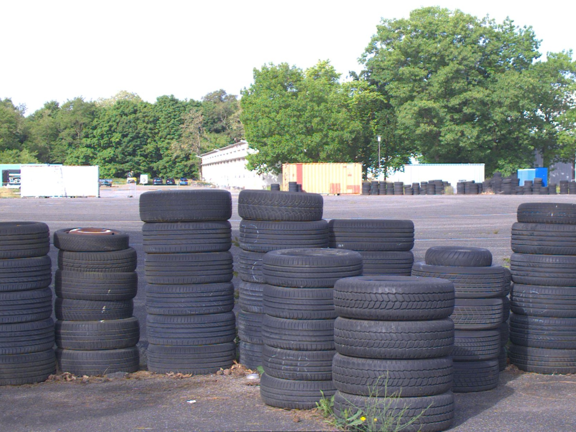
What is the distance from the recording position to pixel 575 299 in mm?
8744

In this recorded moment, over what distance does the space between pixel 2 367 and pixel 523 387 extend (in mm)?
3576

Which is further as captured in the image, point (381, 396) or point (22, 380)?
point (22, 380)

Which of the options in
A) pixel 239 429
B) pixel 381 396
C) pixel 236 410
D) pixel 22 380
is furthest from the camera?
pixel 22 380

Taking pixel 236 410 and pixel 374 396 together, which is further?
pixel 236 410

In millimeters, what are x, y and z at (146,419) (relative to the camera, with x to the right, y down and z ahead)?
(-853, 1219, 7459)

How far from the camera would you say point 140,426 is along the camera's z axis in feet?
23.7

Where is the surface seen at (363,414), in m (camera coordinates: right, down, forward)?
(0.41, 1.06, 6.65)

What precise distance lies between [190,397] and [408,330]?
2.09 metres

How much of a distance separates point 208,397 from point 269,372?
0.79m

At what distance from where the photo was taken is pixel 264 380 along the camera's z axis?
866 cm

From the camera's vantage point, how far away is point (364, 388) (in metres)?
6.63

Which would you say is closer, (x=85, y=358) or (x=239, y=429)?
(x=239, y=429)

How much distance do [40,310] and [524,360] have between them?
3448 millimetres

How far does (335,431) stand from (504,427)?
1004mm

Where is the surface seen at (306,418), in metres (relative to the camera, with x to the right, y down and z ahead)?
(0.11, 1.20, 7.37)

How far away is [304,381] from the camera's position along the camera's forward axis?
7413mm

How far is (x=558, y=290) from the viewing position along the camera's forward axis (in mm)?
8730

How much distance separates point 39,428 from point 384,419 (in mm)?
2157

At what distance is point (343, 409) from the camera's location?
23.2 ft

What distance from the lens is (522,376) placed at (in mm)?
8842

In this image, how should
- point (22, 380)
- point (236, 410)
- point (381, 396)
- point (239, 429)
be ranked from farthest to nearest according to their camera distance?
point (22, 380) → point (236, 410) → point (239, 429) → point (381, 396)

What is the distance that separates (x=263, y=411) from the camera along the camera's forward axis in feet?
25.2
